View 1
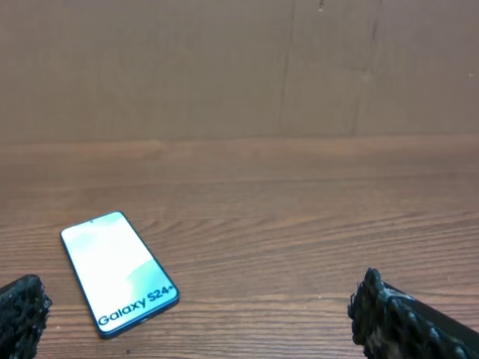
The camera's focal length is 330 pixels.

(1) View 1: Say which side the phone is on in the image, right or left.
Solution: left
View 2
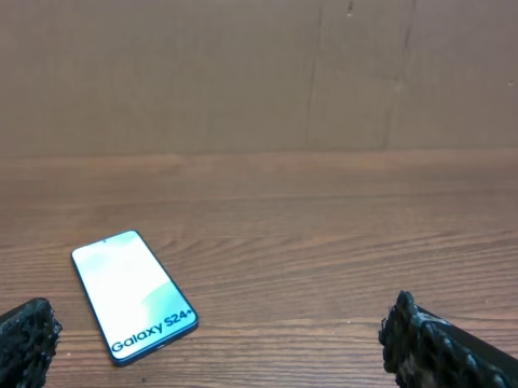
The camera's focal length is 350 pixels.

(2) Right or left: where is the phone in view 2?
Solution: left
